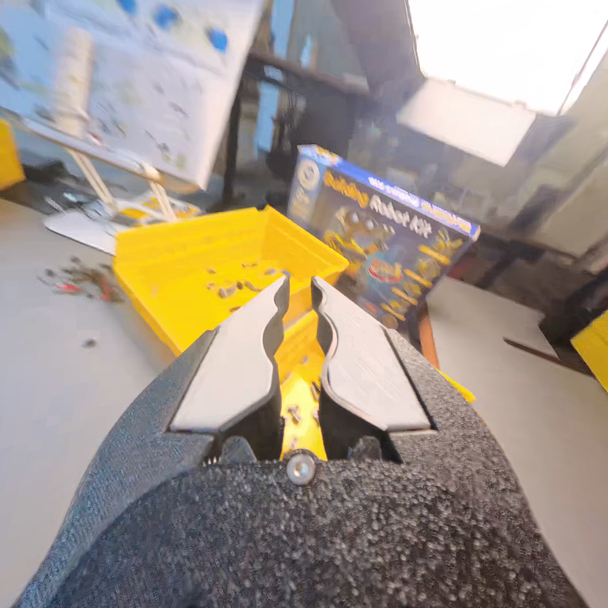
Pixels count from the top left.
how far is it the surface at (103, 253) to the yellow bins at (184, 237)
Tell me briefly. Somewhere around 6.4 in.
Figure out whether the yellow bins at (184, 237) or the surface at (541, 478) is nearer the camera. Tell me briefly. Closer: the surface at (541, 478)
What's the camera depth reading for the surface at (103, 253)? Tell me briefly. Around 17.7 in.
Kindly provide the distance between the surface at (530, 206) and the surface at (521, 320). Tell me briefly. It comes to 62.0 in.
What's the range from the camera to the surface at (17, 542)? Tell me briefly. The surface at (17, 542) sits about 8.0 in away.
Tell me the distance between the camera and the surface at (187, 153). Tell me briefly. 14.1 in, roughly.
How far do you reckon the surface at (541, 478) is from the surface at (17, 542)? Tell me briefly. Looks like 20.3 in.
